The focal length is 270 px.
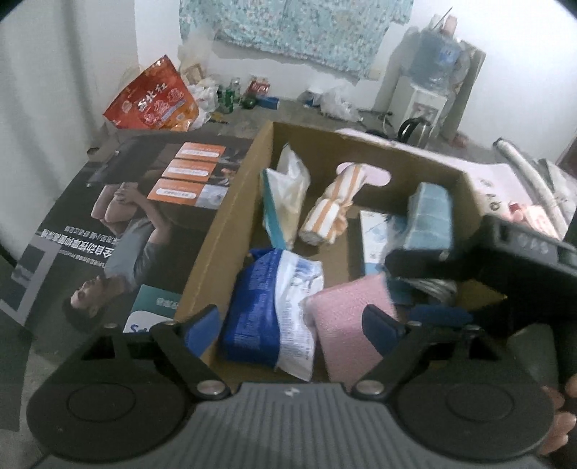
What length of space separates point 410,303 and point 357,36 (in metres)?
1.611

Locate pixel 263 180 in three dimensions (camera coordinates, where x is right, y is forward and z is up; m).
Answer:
(-0.030, 0.290, 0.073)

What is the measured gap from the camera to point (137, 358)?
0.259 ft

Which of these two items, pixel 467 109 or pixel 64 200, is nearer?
pixel 64 200

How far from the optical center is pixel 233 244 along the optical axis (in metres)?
0.243

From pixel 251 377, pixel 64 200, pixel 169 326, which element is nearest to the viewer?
pixel 169 326

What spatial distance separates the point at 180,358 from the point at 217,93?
166.8 cm

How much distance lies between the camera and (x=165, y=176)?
1.508 feet

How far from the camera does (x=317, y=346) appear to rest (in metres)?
0.243

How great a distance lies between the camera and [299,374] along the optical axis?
22.6cm

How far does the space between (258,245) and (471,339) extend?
0.265m

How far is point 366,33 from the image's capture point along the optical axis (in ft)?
3.858

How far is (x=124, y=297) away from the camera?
12.34 inches

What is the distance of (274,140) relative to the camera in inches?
12.98

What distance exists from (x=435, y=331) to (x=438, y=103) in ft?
5.715

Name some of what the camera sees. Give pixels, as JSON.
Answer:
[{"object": "pink sponge", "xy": [346, 325]}]

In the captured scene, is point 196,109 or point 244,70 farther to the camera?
point 244,70

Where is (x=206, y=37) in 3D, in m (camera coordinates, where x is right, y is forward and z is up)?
(-0.501, 1.186, 1.248)
